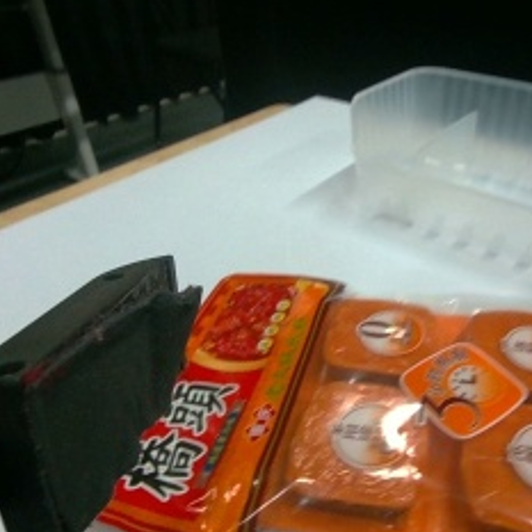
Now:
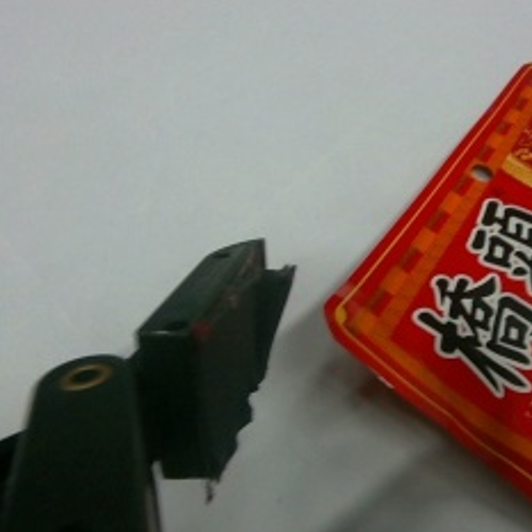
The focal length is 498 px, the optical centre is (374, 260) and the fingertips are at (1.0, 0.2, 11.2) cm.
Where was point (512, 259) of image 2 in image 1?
[187, 416]
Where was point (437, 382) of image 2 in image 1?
[121, 504]
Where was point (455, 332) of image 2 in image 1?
[141, 472]
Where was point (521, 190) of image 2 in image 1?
[201, 370]
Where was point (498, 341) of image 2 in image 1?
[172, 468]
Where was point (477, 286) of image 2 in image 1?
[163, 440]
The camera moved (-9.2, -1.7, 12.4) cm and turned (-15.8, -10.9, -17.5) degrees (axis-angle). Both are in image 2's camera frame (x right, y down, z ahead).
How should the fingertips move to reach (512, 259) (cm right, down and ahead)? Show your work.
Match in image 1: (187, 416)
Lens distortion: small
Corrected for the turn = (187, 416) rotated by (15.8, 10.9, 17.5) degrees = (278, 228)
Parallax in x = 278 - 512 = -234 px
Pixels from centre = 278 - 374 = -96 px
Depth = (focal length * move right - pixels from centre * move ahead) / parallax = (498 * (-9.2) - (-96) * 12.4) / (-234) = (-4581.6 - (-1190.4)) / (-234) = -3391.2 / (-234) = 14.5 cm
Right of the camera = (x - centre x) * depth / focal length = (512 - 374) * 14.5 / 498 = 4.0 cm
Down from the camera = (y - centre y) * depth / focal length = (259 - 260) * 14.5 / 498 = 0.0 cm
Offset = (right, down, depth) - fingertips = (4.0, 0.0, 14.5) - (1.0, 0.2, 11.2) = (3.0, -0.2, 3.3) cm
Would the fingertips close on that exact spot? no
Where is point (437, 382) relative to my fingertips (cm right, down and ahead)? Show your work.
Match in image 1: (121, 504)
Lens distortion: small
Corrected for the turn = (121, 504) rotated by (15.8, 10.9, 17.5) degrees = (210, 281)
Parallax in x = 210 - 437 = -227 px
Pixels from centre = 210 - 374 = -164 px
Depth = (focal length * move right - pixels from centre * move ahead) / parallax = (498 * (-9.2) - (-164) * 12.4) / (-227) = (-4581.6 - (-2033.6)) / (-227) = -2548 / (-227) = 11.2 cm
Right of the camera = (x - centre x) * depth / focal length = (437 - 374) * 11.2 / 498 = 1.4 cm
Down from the camera = (y - centre y) * depth / focal length = (382 - 260) * 11.2 / 498 = 2.7 cm
Offset = (right, down, depth) - fingertips = (1.4, 2.7, 11.2) - (1.0, 0.2, 11.2) = (0.4, 2.5, 0.0) cm
Would the fingertips close on that exact spot? no
